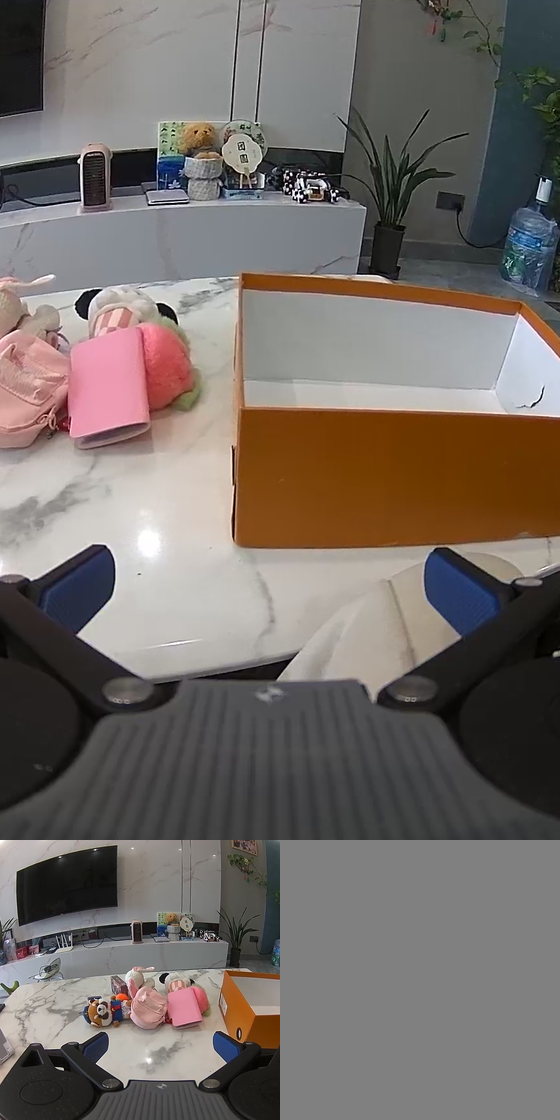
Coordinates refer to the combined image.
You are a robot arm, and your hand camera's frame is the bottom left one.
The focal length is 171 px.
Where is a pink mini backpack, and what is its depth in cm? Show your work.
Pixel: (149, 1008)
Edge pixels: (132, 1001), (164, 1016)
Size in pixels = √((164 − 132)² + (1016 − 1001)²) = 35 px
Real size ≈ 8.7 cm
Distance = focal length × real size ÷ size in pixels = 171 × 8.7 ÷ 35 = 42.5 cm
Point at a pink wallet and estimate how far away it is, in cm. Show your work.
Pixel: (184, 1011)
Edge pixels: (176, 990), (189, 1027)
Size in pixels = √((189 − 176)² + (1027 − 990)²) = 39 px
Real size ≈ 10.4 cm
Distance = focal length × real size ÷ size in pixels = 171 × 10.4 ÷ 39 = 45.6 cm
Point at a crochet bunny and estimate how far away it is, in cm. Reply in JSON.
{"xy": [135, 977], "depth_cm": 46.7}
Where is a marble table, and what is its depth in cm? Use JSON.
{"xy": [46, 1009], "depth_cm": 47.5}
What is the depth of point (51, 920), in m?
1.530
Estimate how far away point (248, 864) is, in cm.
156.6
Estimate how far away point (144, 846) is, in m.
1.332
